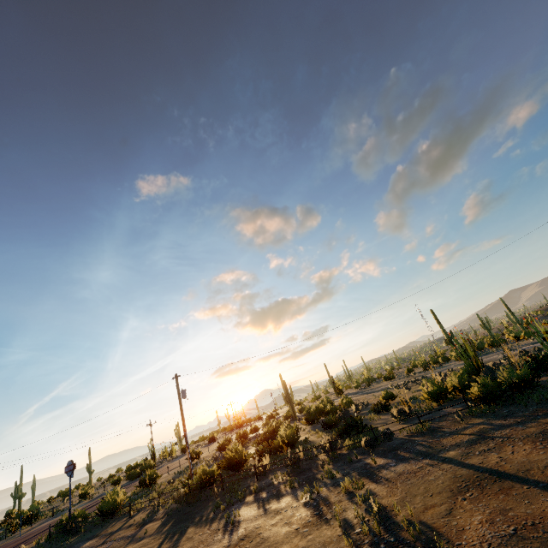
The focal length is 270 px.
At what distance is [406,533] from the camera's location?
692 centimetres

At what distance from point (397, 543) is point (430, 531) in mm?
840

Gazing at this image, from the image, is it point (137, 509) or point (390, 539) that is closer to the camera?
point (390, 539)

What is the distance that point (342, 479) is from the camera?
12352mm

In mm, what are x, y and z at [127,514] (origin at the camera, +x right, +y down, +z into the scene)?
(-11012, 18011, 20547)

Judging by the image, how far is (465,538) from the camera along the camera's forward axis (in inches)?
235

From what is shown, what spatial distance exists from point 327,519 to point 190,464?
14.3m

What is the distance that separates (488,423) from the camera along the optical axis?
41.8 feet

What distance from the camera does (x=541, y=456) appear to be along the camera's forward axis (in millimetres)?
8211

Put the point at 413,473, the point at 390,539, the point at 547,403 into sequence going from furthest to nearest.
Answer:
the point at 547,403 > the point at 413,473 > the point at 390,539

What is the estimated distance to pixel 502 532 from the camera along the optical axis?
5.71m

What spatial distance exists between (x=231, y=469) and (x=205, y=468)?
8.00 feet

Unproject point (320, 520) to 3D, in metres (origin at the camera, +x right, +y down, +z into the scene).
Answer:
(1.58, 8.33, 9.27)

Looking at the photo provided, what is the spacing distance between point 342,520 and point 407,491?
7.76 feet

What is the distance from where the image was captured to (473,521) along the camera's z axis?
6391 mm

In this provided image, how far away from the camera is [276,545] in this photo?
859 centimetres

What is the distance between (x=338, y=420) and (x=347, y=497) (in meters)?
19.6

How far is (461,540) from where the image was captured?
5965 mm

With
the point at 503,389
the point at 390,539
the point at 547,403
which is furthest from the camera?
the point at 503,389

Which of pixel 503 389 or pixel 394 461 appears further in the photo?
pixel 503 389

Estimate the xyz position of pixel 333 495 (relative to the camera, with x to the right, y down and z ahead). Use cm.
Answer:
(234, 870, 1077)

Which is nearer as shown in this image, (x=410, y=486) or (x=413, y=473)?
(x=410, y=486)

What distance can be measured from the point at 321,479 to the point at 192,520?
7.04 metres
